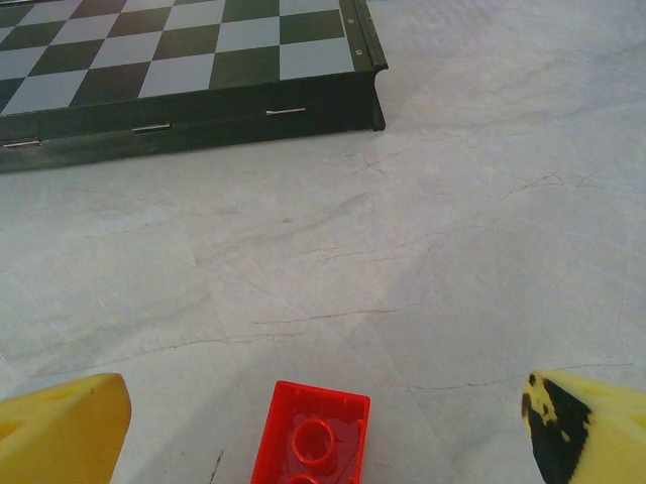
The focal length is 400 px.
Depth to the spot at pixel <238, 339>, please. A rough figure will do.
Depth: 0.17 meters.
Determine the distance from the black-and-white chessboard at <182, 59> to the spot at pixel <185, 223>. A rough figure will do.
Somewhere around 0.10 meters.
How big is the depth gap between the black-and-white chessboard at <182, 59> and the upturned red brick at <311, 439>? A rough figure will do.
The black-and-white chessboard at <182, 59> is 0.11 meters farther back.
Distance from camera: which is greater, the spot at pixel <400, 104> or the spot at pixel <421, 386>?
The spot at pixel <400, 104>, by depth.
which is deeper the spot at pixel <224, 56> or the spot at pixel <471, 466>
The spot at pixel <224, 56>, it's more distant.
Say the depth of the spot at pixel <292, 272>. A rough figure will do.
I'd say 0.19 meters.
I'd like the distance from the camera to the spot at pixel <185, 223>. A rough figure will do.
Roughly 0.21 meters from the viewpoint.
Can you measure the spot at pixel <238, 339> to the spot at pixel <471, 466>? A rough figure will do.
I'd say 0.10 meters.
